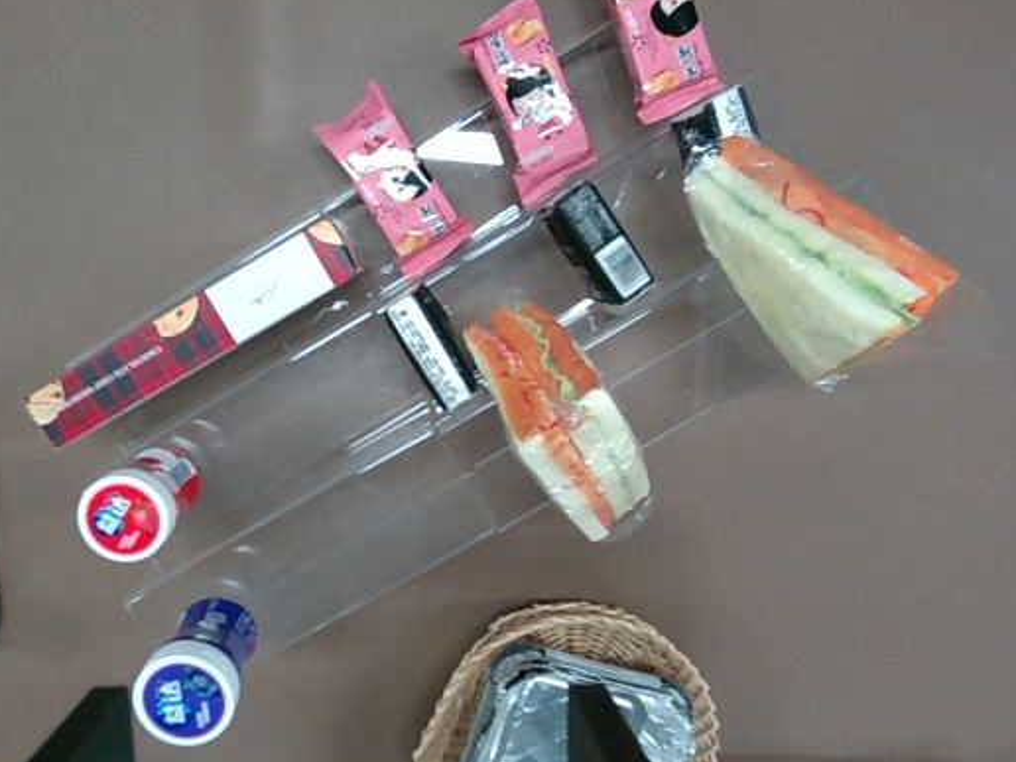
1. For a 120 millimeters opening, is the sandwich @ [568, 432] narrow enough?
Yes
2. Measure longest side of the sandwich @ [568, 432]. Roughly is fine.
Around 145 millimeters
